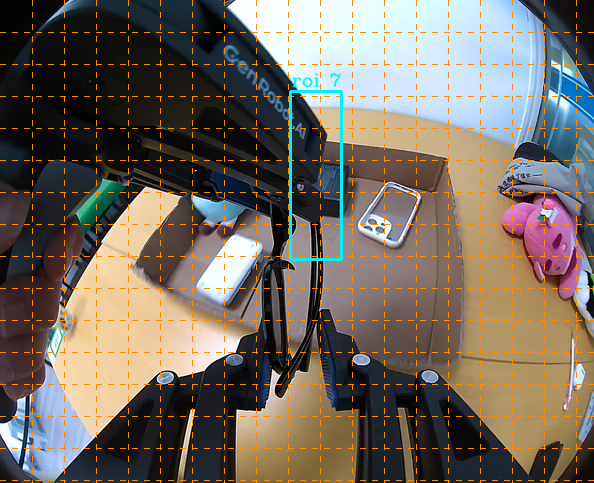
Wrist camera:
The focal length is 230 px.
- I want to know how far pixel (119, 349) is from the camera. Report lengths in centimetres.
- Its depth is about 27.7 cm.
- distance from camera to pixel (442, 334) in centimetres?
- The depth is 21.3 cm.
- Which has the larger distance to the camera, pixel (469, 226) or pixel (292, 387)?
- Pixel (469, 226) sits farther back.
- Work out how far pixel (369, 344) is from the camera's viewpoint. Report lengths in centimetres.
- About 24.6 cm from the camera.
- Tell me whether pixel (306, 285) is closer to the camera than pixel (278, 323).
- nope
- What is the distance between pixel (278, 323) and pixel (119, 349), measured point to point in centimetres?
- 36.5 cm
